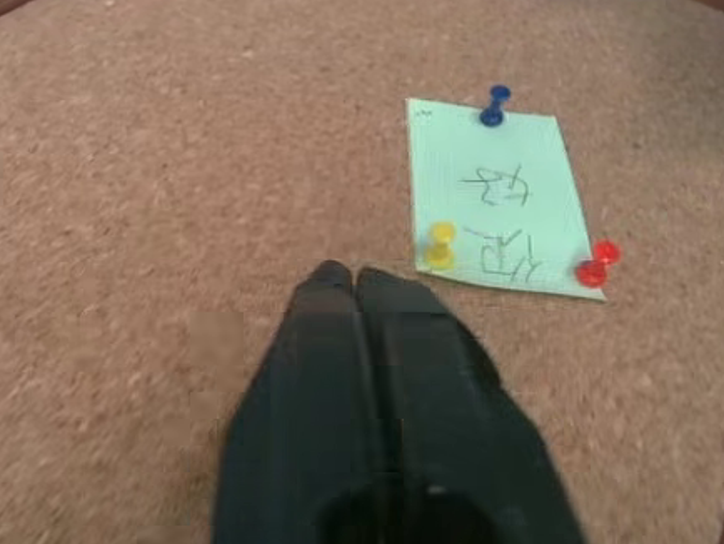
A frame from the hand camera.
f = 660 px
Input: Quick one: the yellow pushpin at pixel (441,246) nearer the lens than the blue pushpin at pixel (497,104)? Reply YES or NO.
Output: YES
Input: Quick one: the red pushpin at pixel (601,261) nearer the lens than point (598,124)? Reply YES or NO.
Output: YES
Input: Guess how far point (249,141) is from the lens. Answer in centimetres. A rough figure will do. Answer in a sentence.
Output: Measured from the camera, point (249,141) is 20 cm away.
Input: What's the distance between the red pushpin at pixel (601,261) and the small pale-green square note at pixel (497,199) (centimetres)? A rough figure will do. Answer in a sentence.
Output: The distance of the red pushpin at pixel (601,261) from the small pale-green square note at pixel (497,199) is about 4 cm.
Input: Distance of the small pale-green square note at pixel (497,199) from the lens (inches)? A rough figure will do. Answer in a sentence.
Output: In camera coordinates, the small pale-green square note at pixel (497,199) has a depth of 8 in.
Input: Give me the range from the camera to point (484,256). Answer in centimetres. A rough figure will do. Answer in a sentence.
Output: Seen from the camera, point (484,256) lies at a depth of 18 cm.
